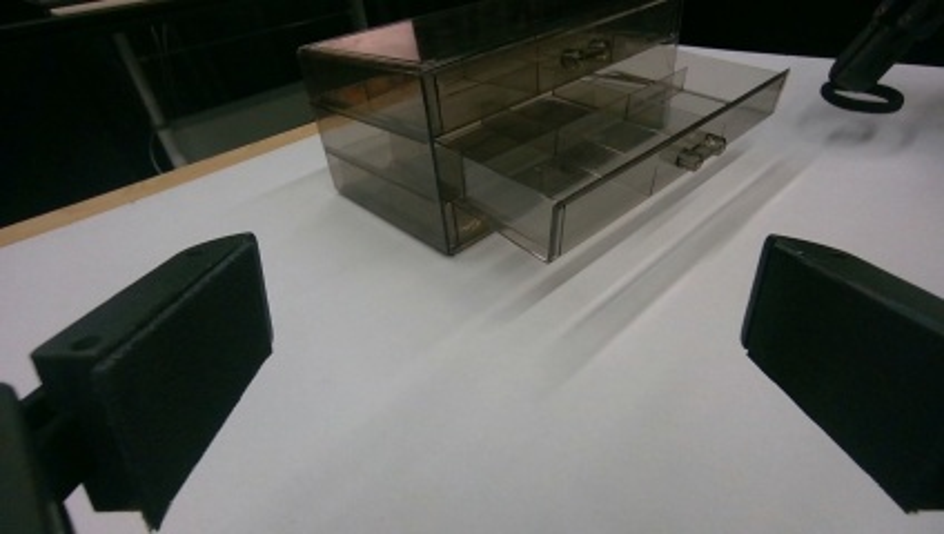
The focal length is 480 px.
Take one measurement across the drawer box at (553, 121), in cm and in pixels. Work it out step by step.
Physical size ≈ 31.5 cm
Opposite edges: (333, 175), (765, 70)
Apparent size = √((765 − 333)² + (175 − 70)²) = 445 px
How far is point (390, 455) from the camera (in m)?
0.18
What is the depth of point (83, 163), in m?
1.42
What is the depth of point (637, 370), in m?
0.20
